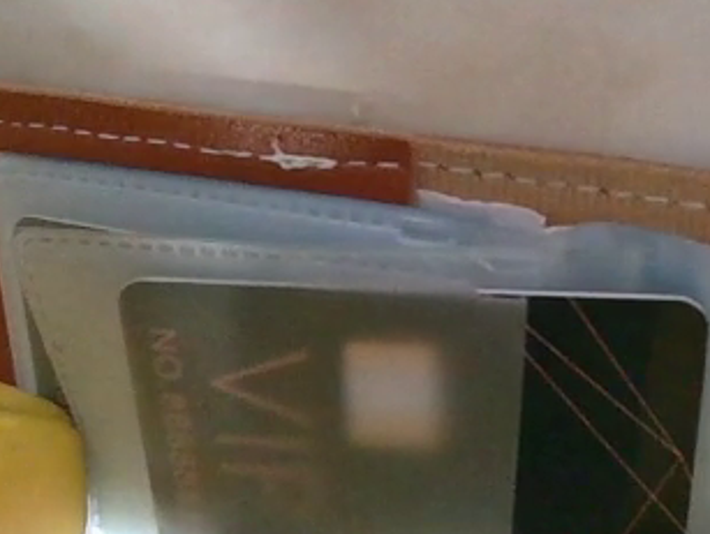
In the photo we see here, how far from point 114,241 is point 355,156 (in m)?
0.029

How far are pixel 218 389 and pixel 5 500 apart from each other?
0.023m

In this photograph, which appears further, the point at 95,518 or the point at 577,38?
the point at 95,518

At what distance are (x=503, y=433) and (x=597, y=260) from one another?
0.84 inches

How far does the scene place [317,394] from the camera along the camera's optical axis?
0.318 ft

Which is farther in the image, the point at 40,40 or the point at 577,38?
the point at 40,40

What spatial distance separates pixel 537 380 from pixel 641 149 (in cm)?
2.5

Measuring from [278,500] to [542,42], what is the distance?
0.058 meters

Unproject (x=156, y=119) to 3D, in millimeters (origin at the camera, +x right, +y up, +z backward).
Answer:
(-20, 15, -94)

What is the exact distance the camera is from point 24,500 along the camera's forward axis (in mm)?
93

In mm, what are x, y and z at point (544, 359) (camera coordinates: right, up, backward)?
(19, -9, -88)

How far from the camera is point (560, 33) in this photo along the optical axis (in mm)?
78

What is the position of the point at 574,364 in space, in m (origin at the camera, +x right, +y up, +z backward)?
(0.021, -0.009, -0.087)

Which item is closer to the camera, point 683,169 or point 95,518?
point 683,169

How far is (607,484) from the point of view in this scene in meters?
0.091

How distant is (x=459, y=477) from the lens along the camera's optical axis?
0.315ft

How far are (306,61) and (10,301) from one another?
1.84 inches

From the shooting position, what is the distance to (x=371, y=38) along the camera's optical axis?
0.084m

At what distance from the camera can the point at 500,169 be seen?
8.3cm

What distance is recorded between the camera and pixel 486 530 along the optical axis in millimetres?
98

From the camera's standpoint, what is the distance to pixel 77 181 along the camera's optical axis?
99mm
